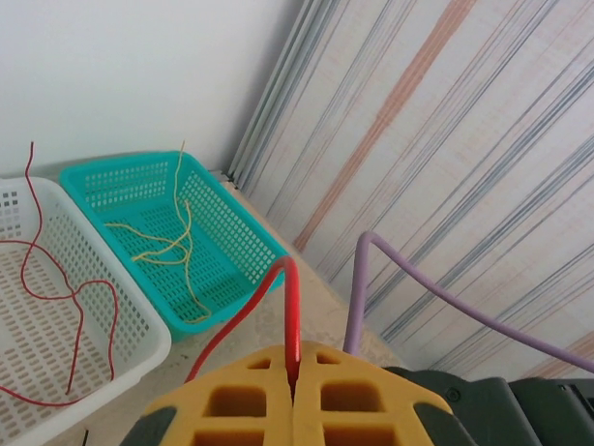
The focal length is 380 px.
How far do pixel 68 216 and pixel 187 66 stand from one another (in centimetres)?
37.2

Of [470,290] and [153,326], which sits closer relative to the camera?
[153,326]

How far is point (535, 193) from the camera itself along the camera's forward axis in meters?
0.63

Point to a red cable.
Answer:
[290, 306]

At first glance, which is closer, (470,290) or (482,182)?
(482,182)

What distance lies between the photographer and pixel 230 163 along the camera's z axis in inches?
41.02

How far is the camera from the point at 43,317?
1.661ft

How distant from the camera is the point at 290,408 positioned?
63 mm

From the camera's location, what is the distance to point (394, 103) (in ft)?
2.39

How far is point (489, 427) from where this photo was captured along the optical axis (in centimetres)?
16.7

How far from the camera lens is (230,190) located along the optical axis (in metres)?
0.97

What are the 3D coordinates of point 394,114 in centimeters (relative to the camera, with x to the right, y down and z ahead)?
(18.9, -21.0, 73.4)

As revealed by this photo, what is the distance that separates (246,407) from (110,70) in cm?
69.5

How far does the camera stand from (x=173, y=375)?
0.54m

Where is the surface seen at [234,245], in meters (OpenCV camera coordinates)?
(-0.122, 0.044, 0.735)

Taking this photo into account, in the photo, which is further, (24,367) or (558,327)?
(558,327)

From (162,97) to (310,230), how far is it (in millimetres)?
441

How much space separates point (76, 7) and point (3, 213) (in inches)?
12.36
